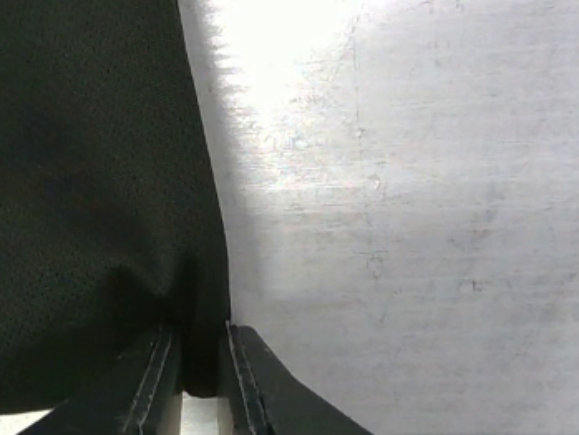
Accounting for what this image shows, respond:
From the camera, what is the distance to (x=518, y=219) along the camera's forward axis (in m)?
0.140

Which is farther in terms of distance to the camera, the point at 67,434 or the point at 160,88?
the point at 160,88

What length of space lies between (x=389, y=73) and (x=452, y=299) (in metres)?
0.049

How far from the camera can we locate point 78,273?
5.69 inches

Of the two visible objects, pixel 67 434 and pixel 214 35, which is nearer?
pixel 67 434

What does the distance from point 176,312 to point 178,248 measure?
0.016 meters

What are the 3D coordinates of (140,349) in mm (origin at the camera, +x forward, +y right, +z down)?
(115, -27, 24)

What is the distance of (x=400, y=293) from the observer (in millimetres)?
145

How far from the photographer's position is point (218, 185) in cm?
14.4

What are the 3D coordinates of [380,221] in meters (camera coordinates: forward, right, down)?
(0.143, 0.019, 0.001)

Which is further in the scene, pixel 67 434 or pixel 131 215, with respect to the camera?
pixel 131 215

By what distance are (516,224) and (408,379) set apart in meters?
0.040

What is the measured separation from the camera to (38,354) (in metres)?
0.149

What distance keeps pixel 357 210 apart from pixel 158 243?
0.044m

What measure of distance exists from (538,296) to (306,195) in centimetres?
5.3

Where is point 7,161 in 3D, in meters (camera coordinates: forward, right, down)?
(0.141, -0.064, -0.013)

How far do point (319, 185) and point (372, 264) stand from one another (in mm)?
21

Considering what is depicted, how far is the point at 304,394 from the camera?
0.096 metres

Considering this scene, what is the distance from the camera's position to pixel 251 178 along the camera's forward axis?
0.468 ft

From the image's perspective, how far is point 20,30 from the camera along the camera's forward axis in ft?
0.446

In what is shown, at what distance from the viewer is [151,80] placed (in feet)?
0.450
